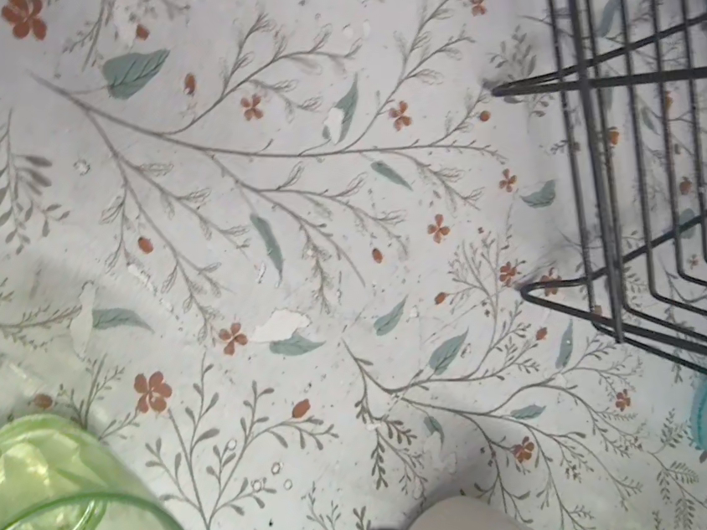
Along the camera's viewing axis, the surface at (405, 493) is three hundred forty-nine millimetres out.
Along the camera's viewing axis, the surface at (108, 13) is two hundred sixteen millimetres out.
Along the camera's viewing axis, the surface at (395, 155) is three hundred nineteen millimetres out.
